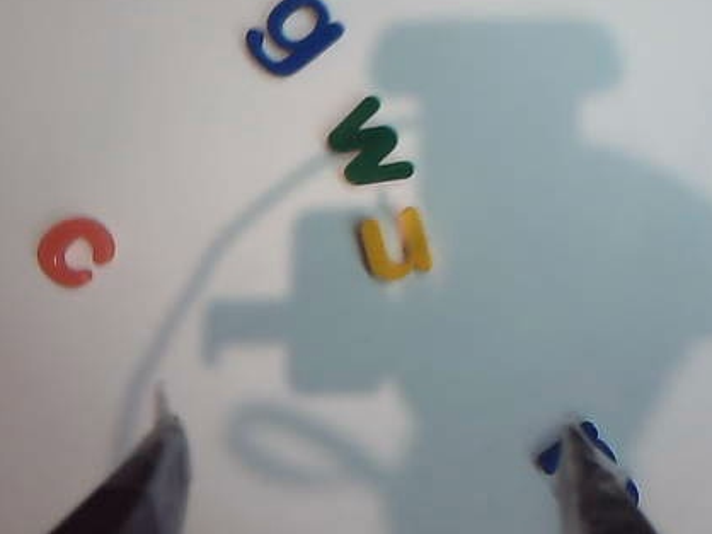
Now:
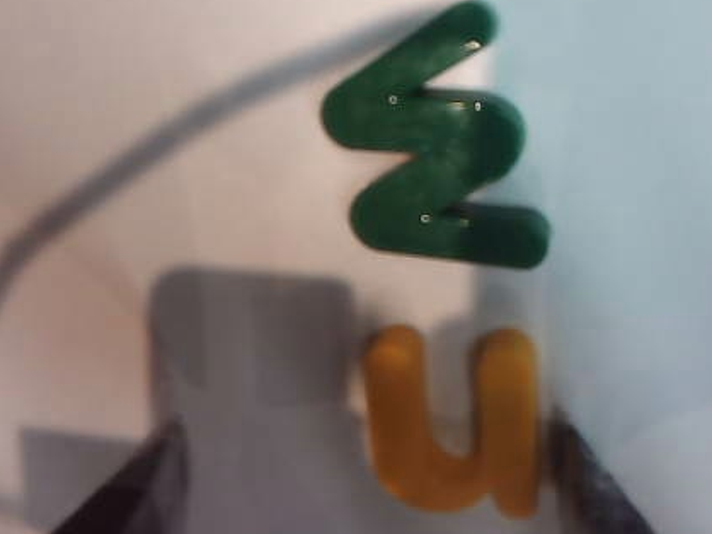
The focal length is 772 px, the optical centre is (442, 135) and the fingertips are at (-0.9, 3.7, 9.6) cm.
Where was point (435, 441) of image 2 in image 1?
[389, 257]
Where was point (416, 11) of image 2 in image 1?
[351, 104]
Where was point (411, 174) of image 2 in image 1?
[362, 156]
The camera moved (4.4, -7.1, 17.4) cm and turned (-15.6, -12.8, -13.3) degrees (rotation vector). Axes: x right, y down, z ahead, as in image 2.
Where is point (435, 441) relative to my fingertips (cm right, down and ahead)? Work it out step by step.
Match in image 1: (389, 257)
Lens distortion: small
Corrected for the turn = (389, 257) rotated by (15.6, 12.8, 13.3) degrees = (560, 51)
Disparity in y = 51 − 441 = -390 px
Pixels from centre = 51 − 135 = -84 px
Depth = (focal length × move down − pixels from centre × move ahead) / disparity = (772 × (-7.1) − (-84) × 17.4) / (-390) = (-5481.2 − (-1461.6)) / (-390) = -4019.6 / (-390) = 10.3 cm
Right of the camera = (x − centre x) × depth / focal length = (435 − 442) × 10.3 / 772 = -0.1 cm
Down from the camera = (y − centre y) × depth / focal length = (441 − 135) × 10.3 / 772 = 4.1 cm
Offset = (right, down, depth) − fingertips = (-0.1, 4.1, 10.3) − (-0.9, 3.7, 9.6) = (0.8, 0.4, 0.7) cm
Between the fingers? yes
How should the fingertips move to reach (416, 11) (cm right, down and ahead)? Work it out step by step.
Match in image 1: (351, 104)
Lens distortion: small
Corrected for the turn = (351, 104) rotated by (15.6, 12.8, 13.3) degrees = (559, -114)
Disparity in x = 559 − 416 = 143 px
Pixels from centre = 559 − 442 = 117 px
Depth = (focal length × move right − pixels from centre × move ahead) / disparity = (772 × 4.4 − 117 × 17.4) / 143 = (3396.8 − 2035.8) / 143 = 1361 / 143 = 9.5 cm
Right of the camera = (x − centre x) × depth / focal length = (416 − 442) × 9.5 / 772 = -0.3 cm
Down from the camera = (y − centre y) × depth / focal length = (11 − 135) × 9.5 / 772 = -1.5 cm
Offset = (right, down, depth) − fingertips = (-0.3, -1.5, 9.5) − (-0.9, 3.7, 9.6) = (0.6, -5.2, -0.1) cm
Between the fingers? no
